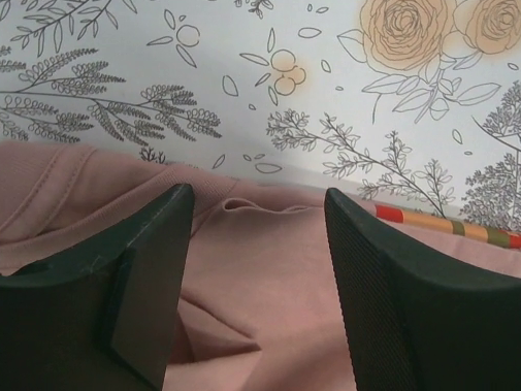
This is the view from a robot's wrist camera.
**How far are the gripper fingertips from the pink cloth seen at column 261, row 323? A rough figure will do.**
~3 inches.

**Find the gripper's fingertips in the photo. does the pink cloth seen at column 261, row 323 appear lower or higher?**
Lower.

